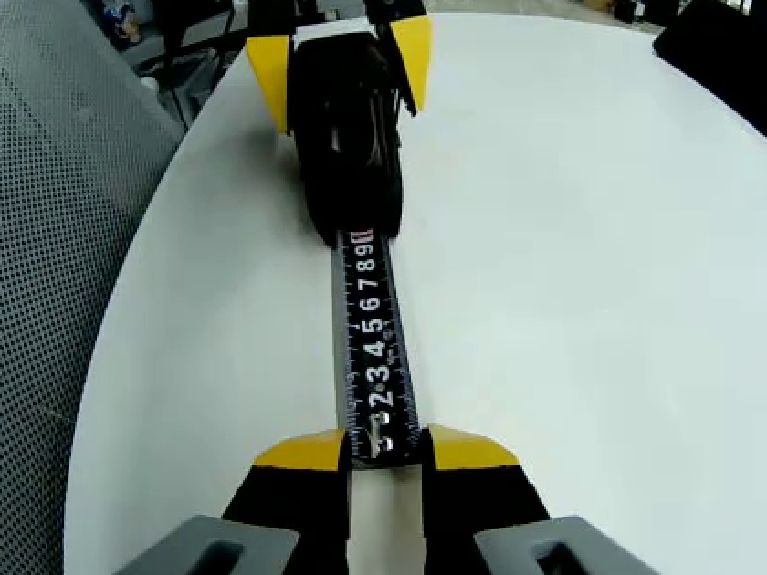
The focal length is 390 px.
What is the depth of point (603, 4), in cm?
304.9
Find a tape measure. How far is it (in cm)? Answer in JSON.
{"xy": [378, 380], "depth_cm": 13.1}
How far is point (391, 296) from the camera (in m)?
0.152
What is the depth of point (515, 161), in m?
0.221
